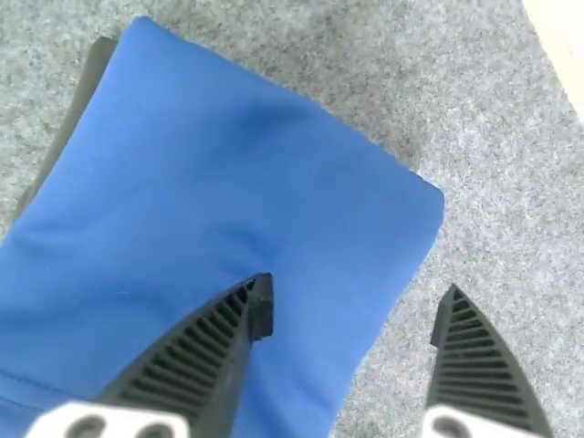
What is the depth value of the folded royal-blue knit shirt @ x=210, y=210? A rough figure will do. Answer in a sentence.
The z-distance from the camera to the folded royal-blue knit shirt @ x=210, y=210 is 0.18 m.
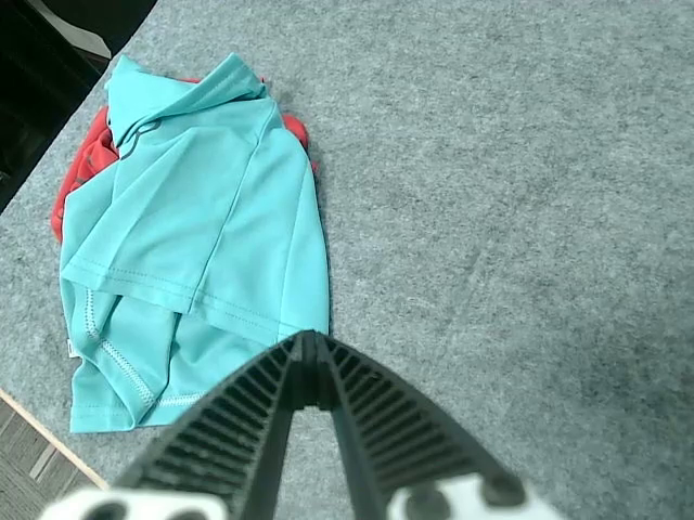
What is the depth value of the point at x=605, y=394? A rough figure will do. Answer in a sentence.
The z-distance from the camera to the point at x=605, y=394 is 0.27 m.
